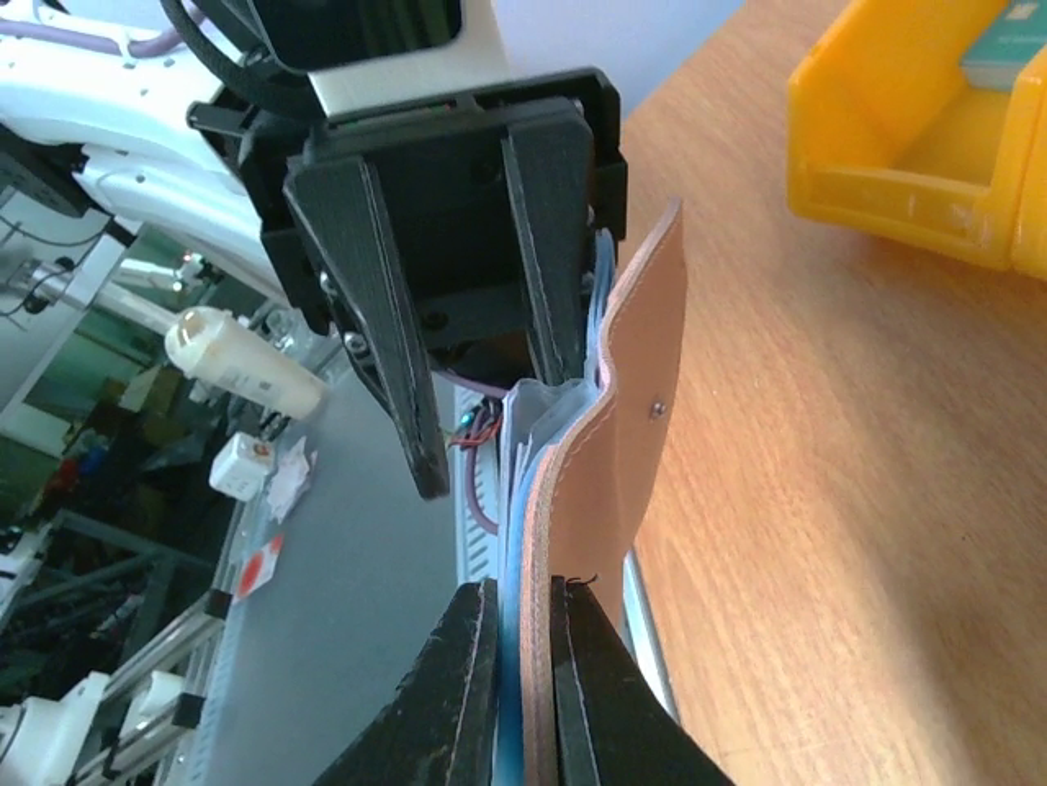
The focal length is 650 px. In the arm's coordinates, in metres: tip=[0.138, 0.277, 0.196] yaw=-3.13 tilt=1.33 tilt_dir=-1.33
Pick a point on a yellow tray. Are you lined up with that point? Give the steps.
Yellow tray: at (921, 159)
Where the gripper would land, going straight down: below the picture
Gap right in the picture ≈ 0.108 m
Gap up in the picture ≈ 0.267 m
Picture right, in the arm's axes = (cos(yaw), sin(yaw)) = (cos(-3.13), sin(-3.13)) = (-1.000, -0.012)
Picture up, in the arm's axes = (-sin(yaw), cos(yaw)) = (0.012, -1.000)
Move = gap right × picture right + gap up × picture up = 0.108 × (-1.000, -0.012) + 0.267 × (0.012, -1.000) = (-0.105, -0.268) m
New position = tip + move = (0.138, 0.277) + (-0.105, -0.268) = (0.033, 0.009) m
Length of the move = √((-0.105)² + (-0.268)²) = 0.288 m
Lined up (within 0.02 m)? 0.288 ≥ 0.02, so no
